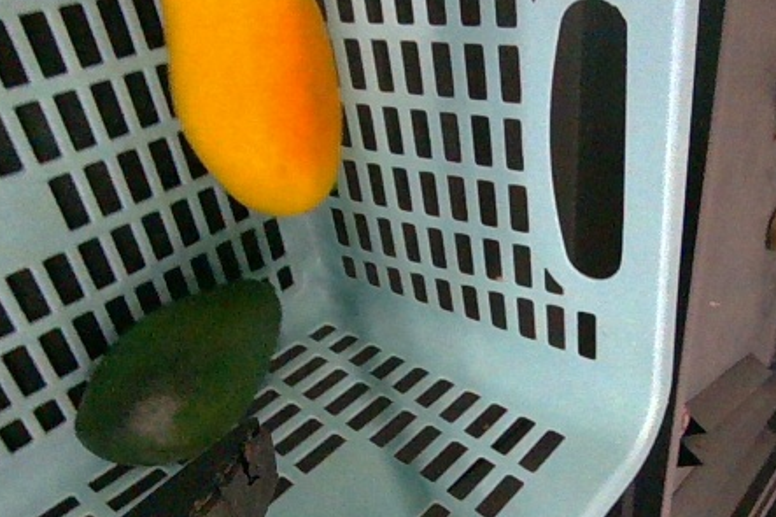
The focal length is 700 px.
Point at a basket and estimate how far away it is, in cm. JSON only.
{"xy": [459, 402], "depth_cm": 32.9}
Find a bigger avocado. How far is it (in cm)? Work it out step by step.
Pixel: (176, 382)
Edges: (102, 456), (271, 287)
Apparent span = √((271 − 102)² + (456 − 287)²) = 239 px
Real span ≈ 9.8 cm
Depth = focal length × real span / apparent span = 700 × 9.8 / 239 = 28.7 cm
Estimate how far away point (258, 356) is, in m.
0.304
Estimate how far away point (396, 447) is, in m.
0.301
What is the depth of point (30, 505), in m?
0.268
